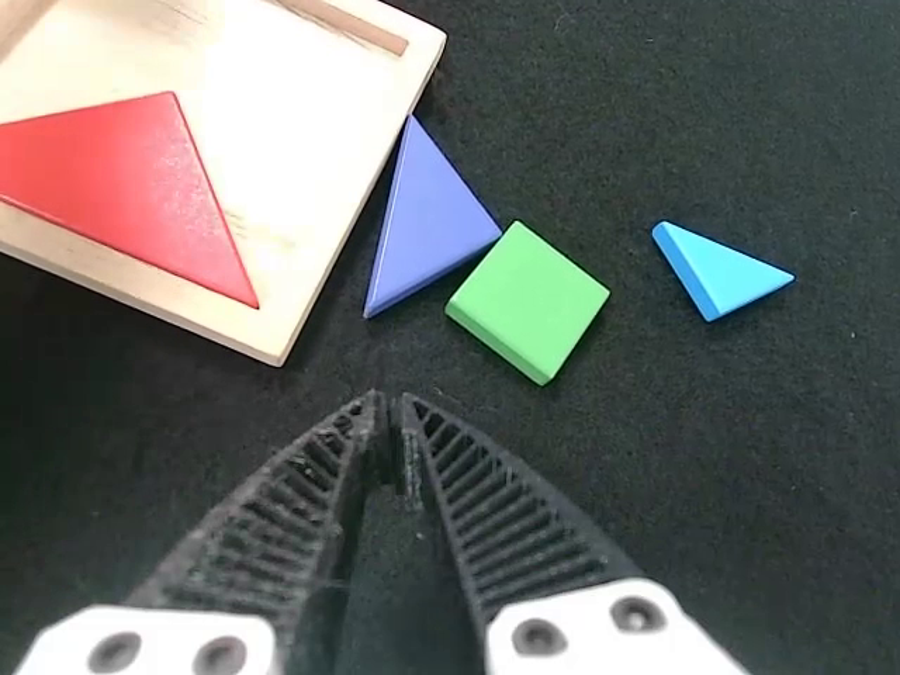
(1) Before grasping, the arm should get the blue triangle at pixel (715, 270) into the image centre. Should the camera yaw right or left?
Solution: Right.
(2) Which side of the blue triangle at pixel (715, 270), right or left from the camera's view, can a gripper come in from sideways with no risk of bumping the green square?
Solution: Right.
